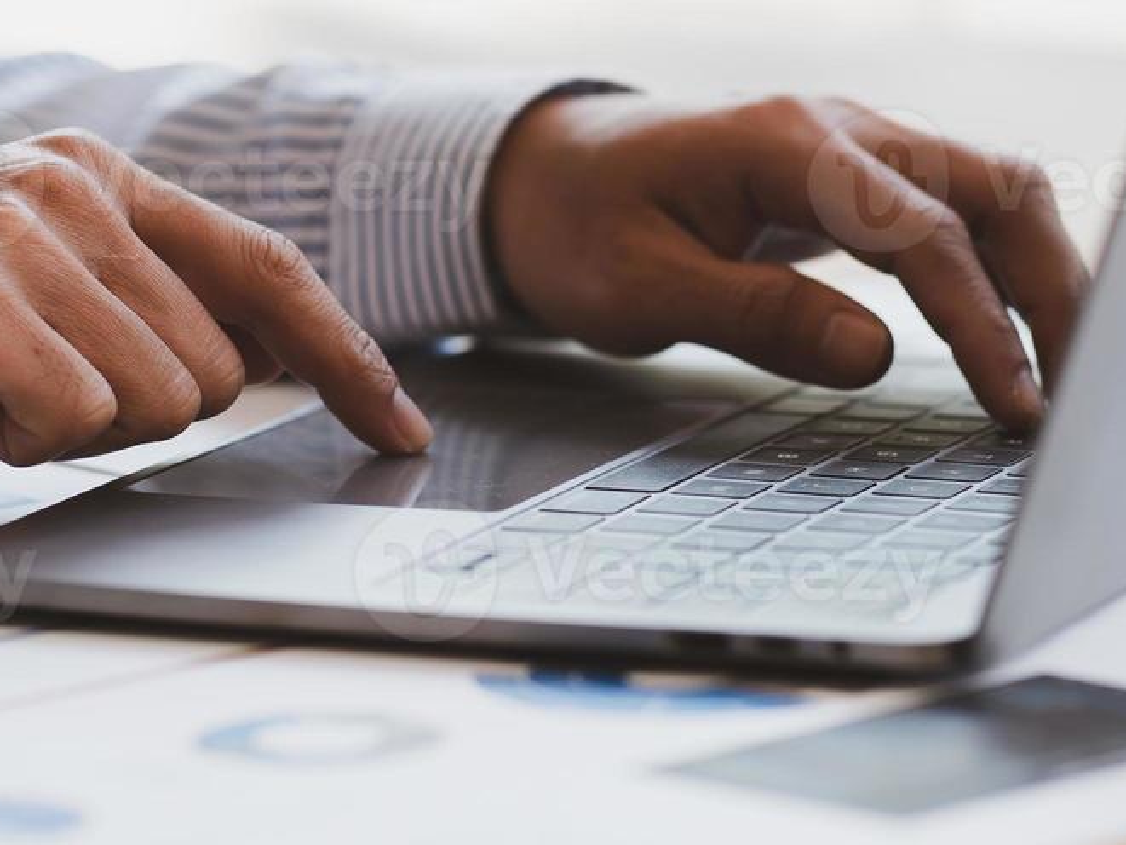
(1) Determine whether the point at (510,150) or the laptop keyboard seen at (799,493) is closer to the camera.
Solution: The laptop keyboard seen at (799,493).
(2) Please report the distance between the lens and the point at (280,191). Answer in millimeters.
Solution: Approximately 1231 mm.
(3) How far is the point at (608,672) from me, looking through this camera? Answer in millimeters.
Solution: Approximately 830 mm.
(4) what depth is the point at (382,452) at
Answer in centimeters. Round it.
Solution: Approximately 101 cm.
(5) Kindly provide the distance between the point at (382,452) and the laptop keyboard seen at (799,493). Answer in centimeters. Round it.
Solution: Approximately 12 cm.
